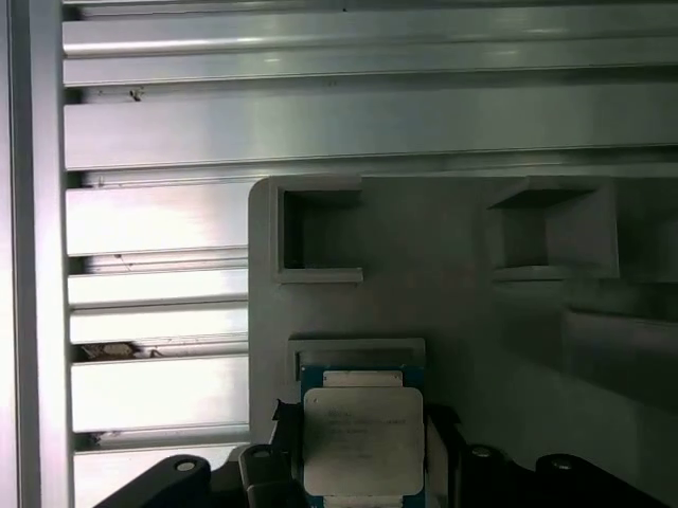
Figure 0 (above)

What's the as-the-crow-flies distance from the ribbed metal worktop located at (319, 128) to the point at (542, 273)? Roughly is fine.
11 cm
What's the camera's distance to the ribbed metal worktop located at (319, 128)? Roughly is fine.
20 cm
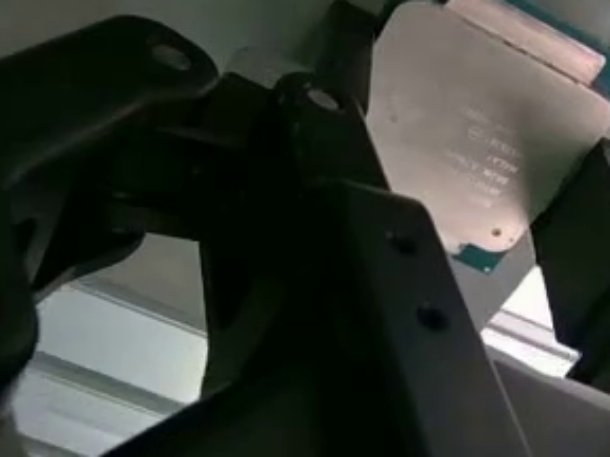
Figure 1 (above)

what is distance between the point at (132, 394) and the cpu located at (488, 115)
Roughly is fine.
17 cm
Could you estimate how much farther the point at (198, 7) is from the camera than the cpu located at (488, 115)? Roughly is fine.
4 cm
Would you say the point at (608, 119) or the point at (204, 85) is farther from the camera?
the point at (608, 119)
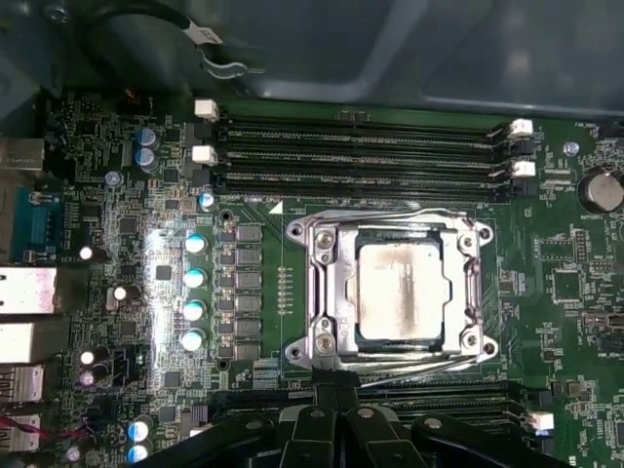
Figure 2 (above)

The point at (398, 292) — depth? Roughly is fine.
18 cm
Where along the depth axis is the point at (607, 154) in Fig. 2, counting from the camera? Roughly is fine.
21 cm
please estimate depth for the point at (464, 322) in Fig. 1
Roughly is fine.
8 cm
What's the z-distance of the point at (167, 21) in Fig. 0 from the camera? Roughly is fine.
20 cm
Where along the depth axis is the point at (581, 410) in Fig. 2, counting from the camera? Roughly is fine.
19 cm
